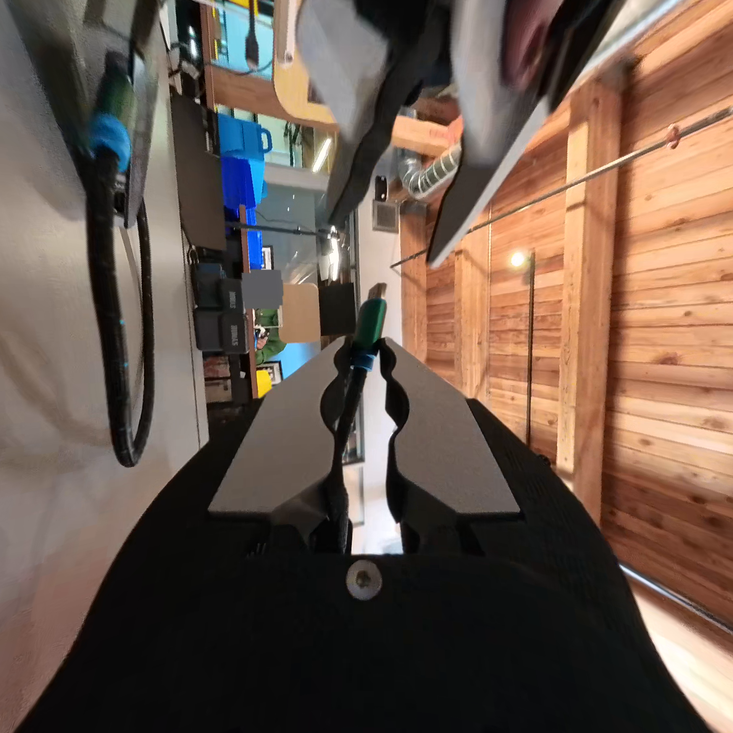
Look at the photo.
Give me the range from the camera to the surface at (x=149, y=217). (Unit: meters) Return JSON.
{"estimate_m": 0.28}
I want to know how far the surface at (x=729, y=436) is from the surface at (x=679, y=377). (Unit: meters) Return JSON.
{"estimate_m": 0.41}
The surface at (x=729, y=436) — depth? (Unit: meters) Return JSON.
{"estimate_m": 1.83}
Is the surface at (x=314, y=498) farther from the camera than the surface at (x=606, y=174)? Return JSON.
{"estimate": false}
